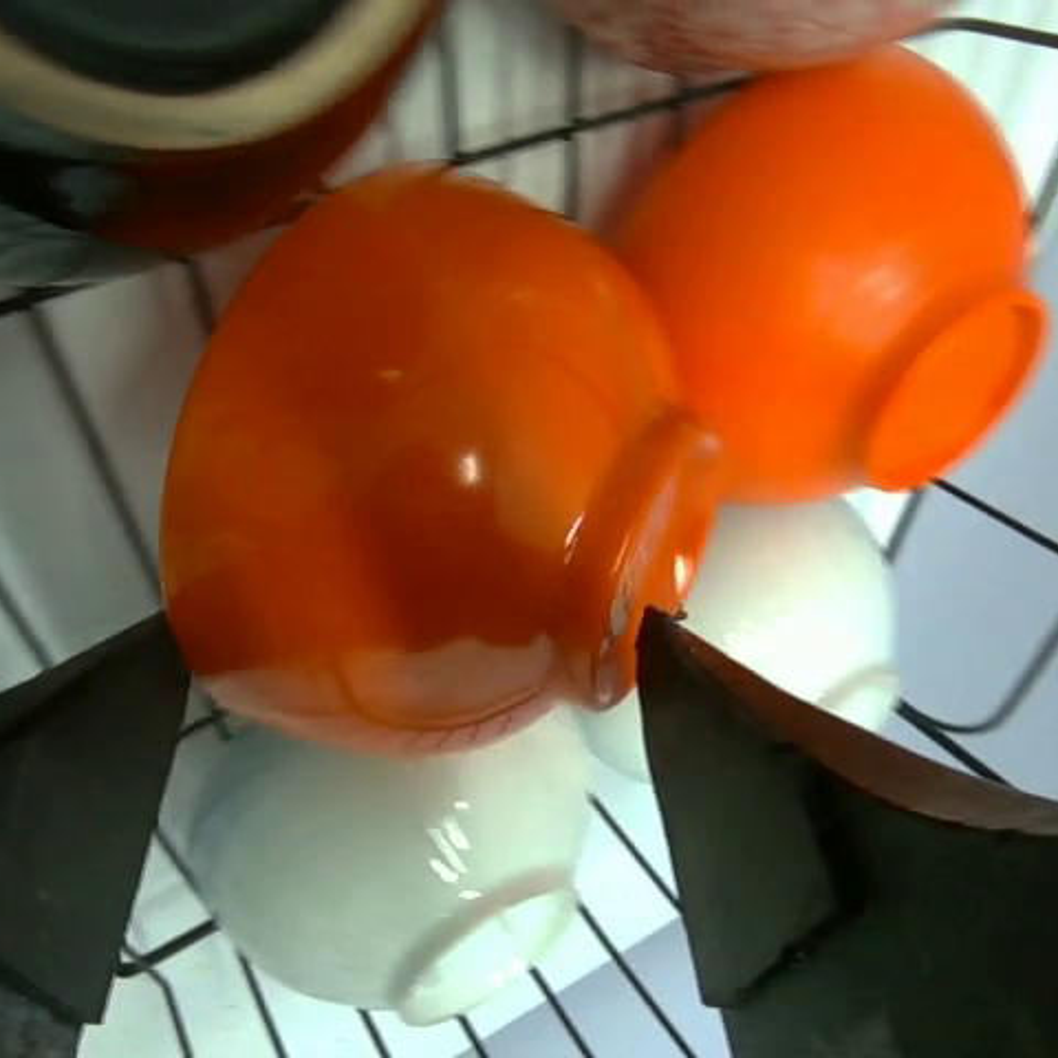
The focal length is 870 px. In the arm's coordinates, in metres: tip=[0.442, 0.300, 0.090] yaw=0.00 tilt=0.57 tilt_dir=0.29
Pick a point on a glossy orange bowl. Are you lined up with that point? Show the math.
Glossy orange bowl: pixel (439, 483)
Where the gripper would land: (409, 631)
Error right in the image ≈ 0.001 m
Error up in the image ≈ 0.038 m
Image right, in the arm's axes = (cos(yaw), sin(yaw)) = (cos(0.00), sin(0.00)) = (1.000, 0.000)
Image up, in the arm's axes = (-sin(yaw), cos(yaw)) = (0.000, 1.000)
Move = error right · image right + error up · image up = 0.001 · (1.000, 0.000) + 0.038 · (0.000, 1.000) = (0.001, 0.038) m
Target = tip + move = (0.442, 0.300) + (0.001, 0.038) = (0.443, 0.338) m
Distance to move = √(0.001² + 0.038²) = 0.038 m
Lined up (within 0.02 m)? 0.038 ≥ 0.02, so no
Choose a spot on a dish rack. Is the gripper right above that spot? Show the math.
Dish rack: pixel (543, 155)
Where the gripper would land: (409, 631)
Error right in the image ≈ 0.070 m
Error up in the image ≈ 0.049 m
Image right, in the arm's axes = (cos(yaw), sin(yaw)) = (cos(0.00), sin(0.00)) = (1.000, 0.000)
Image up, in the arm's axes = (-sin(yaw), cos(yaw)) = (0.000, 1.000)
Move = error right · image right + error up · image up = 0.070 · (1.000, 0.000) + 0.049 · (0.000, 1.000) = (0.070, 0.049) m
Target = tip + move = (0.442, 0.300) + (0.070, 0.049) = (0.512, 0.349) m
Distance to move = √(0.070² + 0.049²) = 0.085 m
Lined up (within 0.02 m)? 0.085 ≥ 0.02, so no
